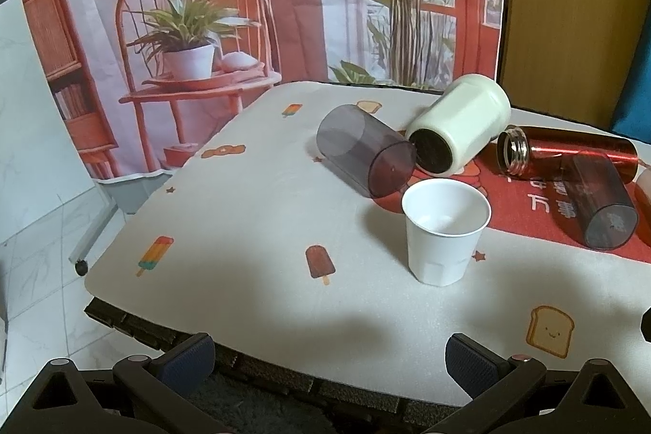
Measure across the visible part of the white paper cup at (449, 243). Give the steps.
Actual size ~ 8.4 cm
Edge pixels: (443, 178), (454, 282)
Size in the image = sqrt((454 - 443)**2 + (282 - 178)**2) = 105 px
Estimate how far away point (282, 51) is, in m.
0.72
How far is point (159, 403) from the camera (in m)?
0.07
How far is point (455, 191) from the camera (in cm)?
27.1
